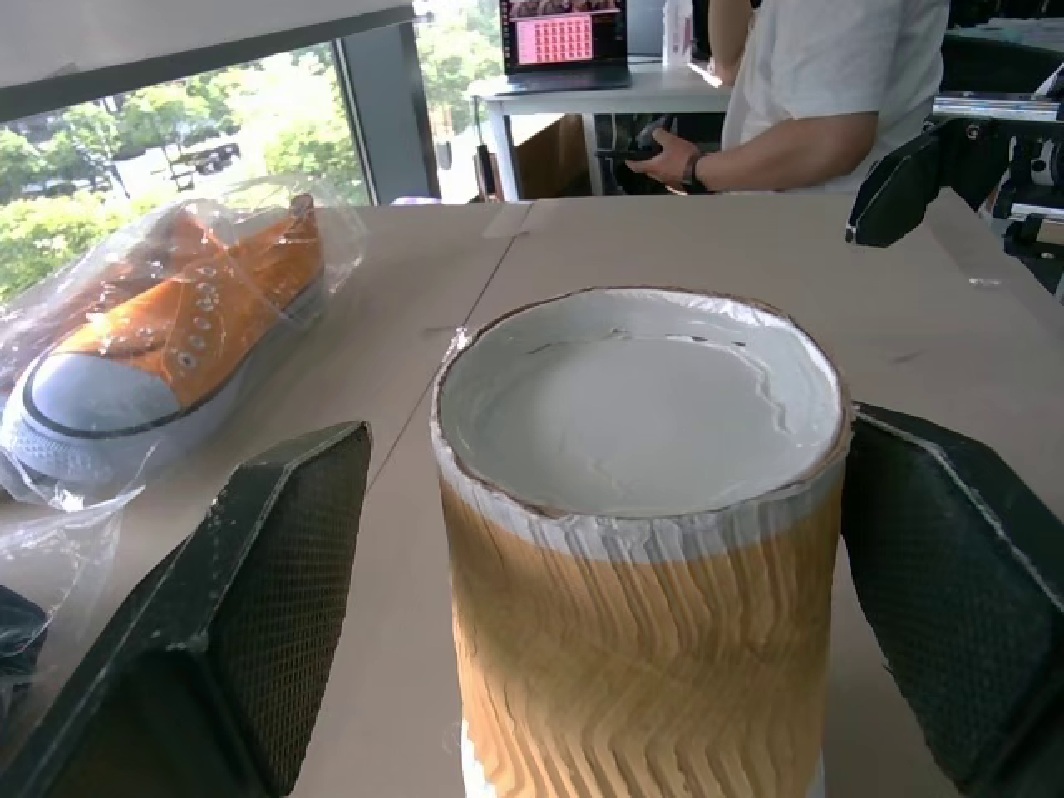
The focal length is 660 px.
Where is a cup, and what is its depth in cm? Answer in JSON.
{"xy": [640, 444], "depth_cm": 8.3}
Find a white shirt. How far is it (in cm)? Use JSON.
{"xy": [822, 57], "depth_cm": 81.9}
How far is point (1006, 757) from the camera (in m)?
0.061
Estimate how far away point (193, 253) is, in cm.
41.0
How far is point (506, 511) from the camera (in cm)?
7.3
